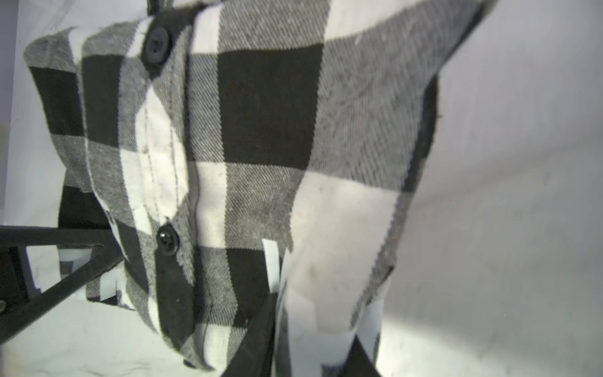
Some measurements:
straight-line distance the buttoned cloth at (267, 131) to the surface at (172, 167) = 5 centimetres
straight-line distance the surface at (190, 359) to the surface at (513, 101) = 18 centimetres
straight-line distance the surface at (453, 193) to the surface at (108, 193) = 17 centimetres
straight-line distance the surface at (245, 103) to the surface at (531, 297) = 13 centimetres
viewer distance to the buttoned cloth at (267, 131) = 7 centimetres
